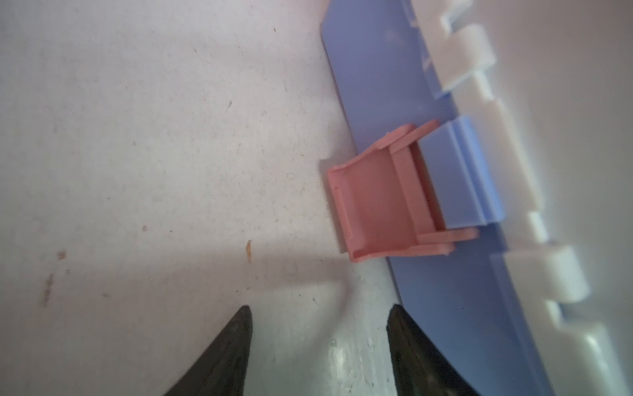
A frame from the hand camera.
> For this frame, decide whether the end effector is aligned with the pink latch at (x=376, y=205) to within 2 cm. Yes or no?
no
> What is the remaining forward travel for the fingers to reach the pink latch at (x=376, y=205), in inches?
1.3
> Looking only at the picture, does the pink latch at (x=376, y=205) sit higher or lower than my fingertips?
higher
